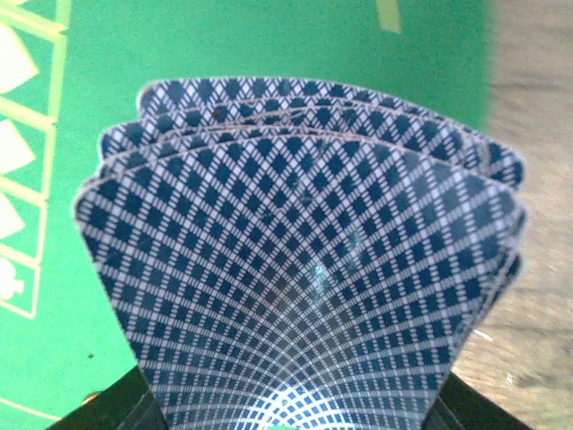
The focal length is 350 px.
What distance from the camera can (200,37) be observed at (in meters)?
0.153

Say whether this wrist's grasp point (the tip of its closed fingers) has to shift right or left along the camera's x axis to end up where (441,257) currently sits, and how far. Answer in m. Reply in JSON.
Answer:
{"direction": "right", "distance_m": 0.022}

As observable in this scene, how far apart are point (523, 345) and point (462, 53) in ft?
0.478

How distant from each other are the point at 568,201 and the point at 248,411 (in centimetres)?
15.8

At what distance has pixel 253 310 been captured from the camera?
67 mm

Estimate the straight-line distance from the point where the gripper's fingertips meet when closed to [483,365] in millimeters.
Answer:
145

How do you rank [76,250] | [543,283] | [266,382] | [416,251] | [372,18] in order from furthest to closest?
[76,250] > [543,283] > [372,18] > [266,382] > [416,251]

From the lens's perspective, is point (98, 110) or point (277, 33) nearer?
point (277, 33)

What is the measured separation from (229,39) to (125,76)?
54 millimetres

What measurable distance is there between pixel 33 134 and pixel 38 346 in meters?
0.150

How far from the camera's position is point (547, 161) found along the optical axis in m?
0.147

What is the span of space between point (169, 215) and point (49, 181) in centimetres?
18.0

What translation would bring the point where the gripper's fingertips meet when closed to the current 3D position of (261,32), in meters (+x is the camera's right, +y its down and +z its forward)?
(-0.011, -0.112, 0.053)

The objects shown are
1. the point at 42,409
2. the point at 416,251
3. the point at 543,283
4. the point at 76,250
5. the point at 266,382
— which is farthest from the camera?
the point at 42,409

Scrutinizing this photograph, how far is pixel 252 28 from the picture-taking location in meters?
0.148

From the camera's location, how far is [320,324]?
2.68 inches

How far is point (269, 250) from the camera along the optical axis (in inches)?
2.39

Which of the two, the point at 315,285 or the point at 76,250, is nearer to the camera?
the point at 315,285

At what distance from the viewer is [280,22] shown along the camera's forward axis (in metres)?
0.145

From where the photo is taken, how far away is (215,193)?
0.054 meters

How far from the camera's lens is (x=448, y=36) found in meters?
0.137

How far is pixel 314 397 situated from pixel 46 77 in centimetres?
19.1

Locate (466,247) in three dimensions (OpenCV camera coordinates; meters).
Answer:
(0.026, 0.005, 0.049)

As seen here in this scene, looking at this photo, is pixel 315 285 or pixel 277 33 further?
pixel 277 33

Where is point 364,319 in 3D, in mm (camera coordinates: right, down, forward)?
(15, 19, 63)

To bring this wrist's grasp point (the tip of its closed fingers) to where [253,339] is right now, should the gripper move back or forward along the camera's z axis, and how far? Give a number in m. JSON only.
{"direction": "back", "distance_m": 0.024}

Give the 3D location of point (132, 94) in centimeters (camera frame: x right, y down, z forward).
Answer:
(-7.4, -5.8, 16.7)
